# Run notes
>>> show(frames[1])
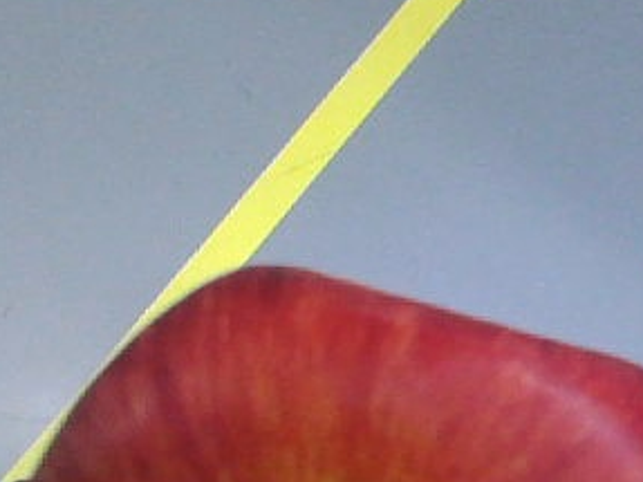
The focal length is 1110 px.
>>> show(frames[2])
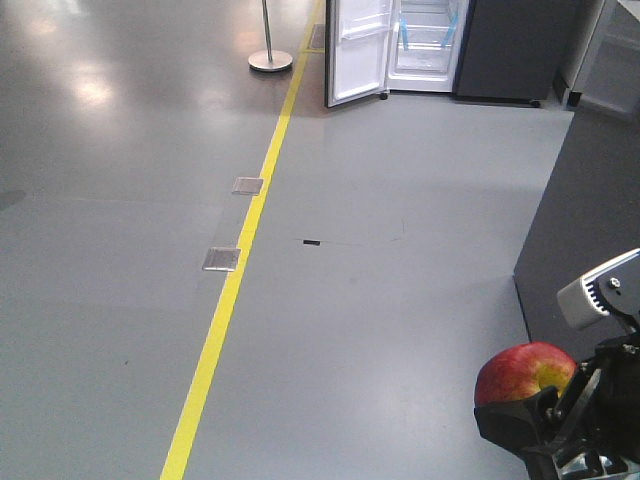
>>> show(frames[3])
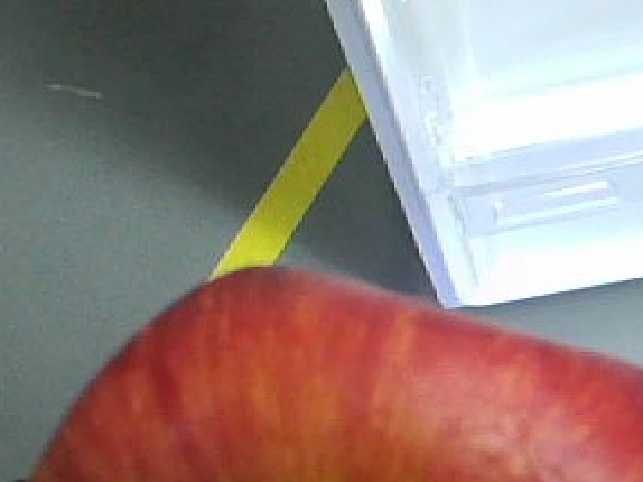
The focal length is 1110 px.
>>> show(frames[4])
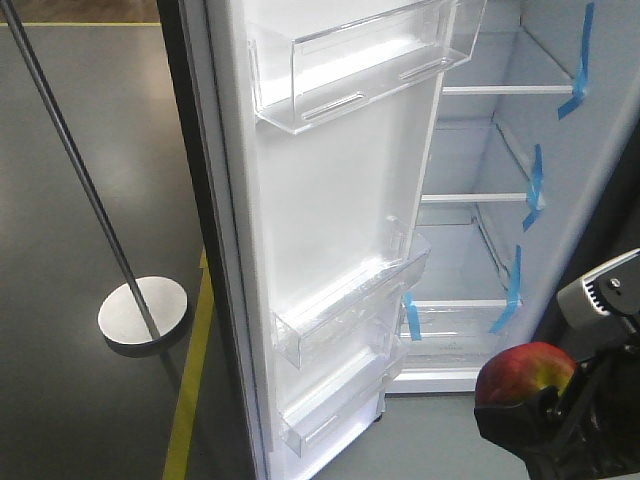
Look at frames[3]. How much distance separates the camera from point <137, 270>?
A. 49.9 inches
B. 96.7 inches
A. 49.9 inches
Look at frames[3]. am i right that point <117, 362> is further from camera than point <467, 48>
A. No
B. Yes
A. No
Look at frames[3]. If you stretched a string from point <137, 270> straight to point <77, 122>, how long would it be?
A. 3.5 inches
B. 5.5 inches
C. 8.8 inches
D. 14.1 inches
C. 8.8 inches
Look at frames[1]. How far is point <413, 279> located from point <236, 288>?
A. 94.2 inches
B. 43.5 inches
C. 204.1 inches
B. 43.5 inches
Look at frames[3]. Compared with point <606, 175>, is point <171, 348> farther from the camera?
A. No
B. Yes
A. No
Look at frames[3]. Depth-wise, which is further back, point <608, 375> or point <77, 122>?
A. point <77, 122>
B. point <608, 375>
A. point <77, 122>
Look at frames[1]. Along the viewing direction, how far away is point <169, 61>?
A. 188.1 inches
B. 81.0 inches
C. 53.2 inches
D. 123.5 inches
C. 53.2 inches
